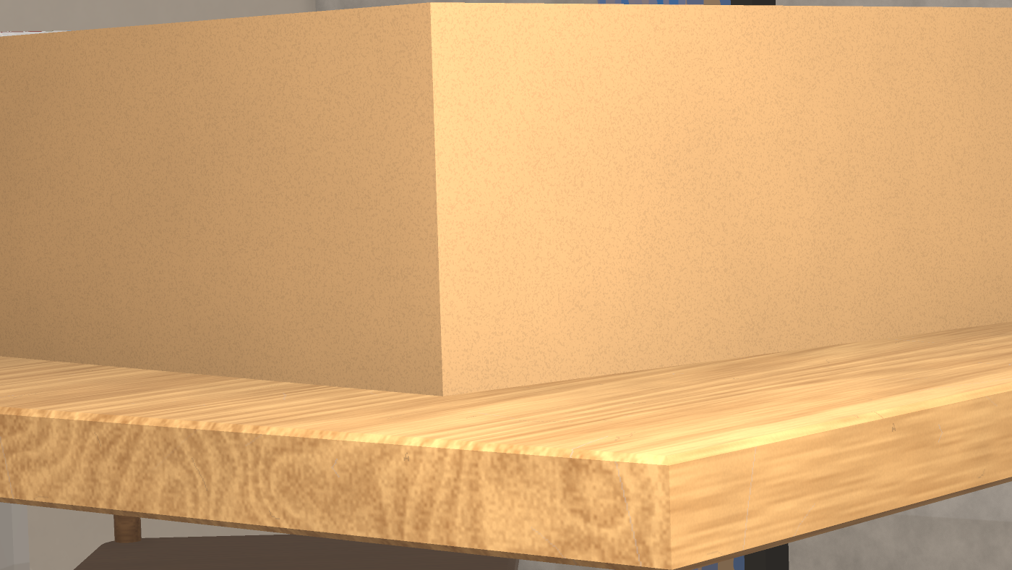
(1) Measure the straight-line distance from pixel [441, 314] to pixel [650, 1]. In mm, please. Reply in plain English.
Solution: My estimate is 1942mm.
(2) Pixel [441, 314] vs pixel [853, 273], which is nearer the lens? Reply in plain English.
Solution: I'd say pixel [441, 314].
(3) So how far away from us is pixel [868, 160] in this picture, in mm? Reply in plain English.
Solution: Approximately 919mm.
